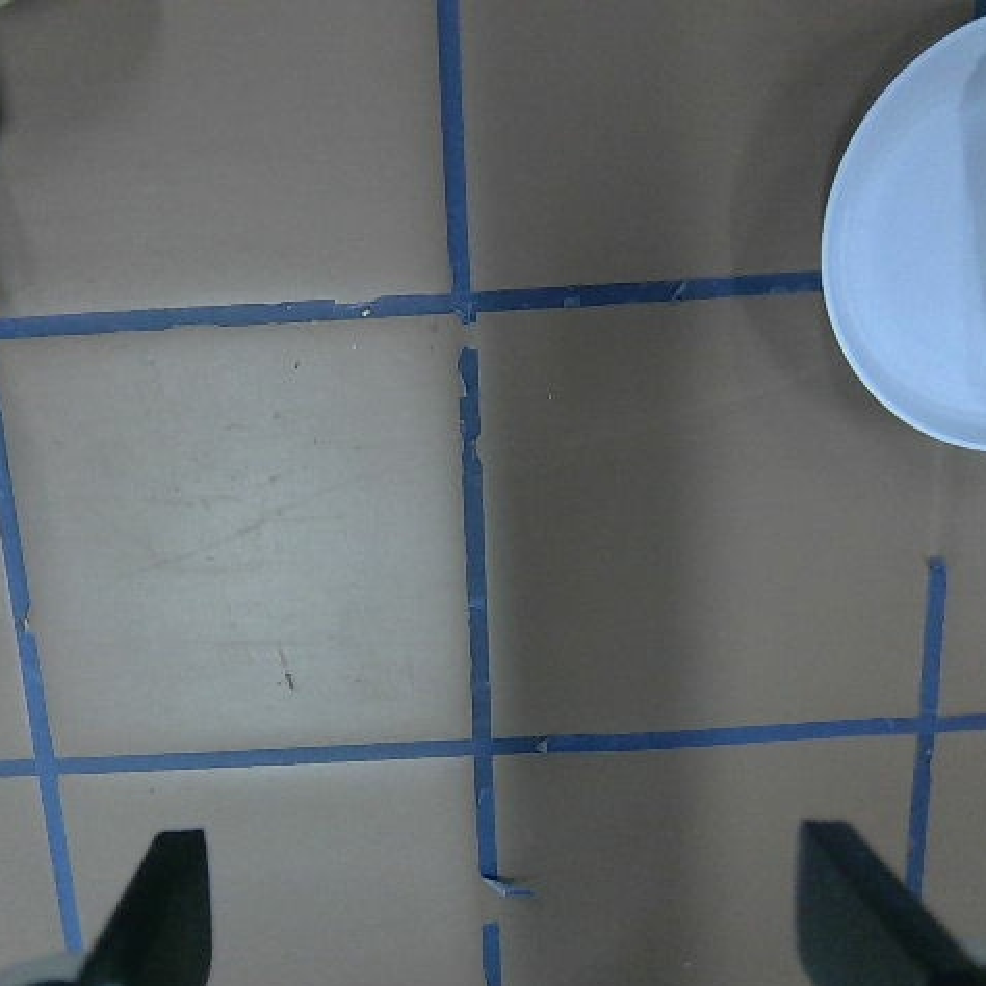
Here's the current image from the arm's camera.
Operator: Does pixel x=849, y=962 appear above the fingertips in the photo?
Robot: no
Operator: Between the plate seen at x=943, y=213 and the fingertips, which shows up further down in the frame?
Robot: the fingertips
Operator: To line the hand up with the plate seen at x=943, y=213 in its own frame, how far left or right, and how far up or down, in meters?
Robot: right 0.233, up 0.160
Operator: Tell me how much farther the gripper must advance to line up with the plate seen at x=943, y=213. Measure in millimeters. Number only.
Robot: 317
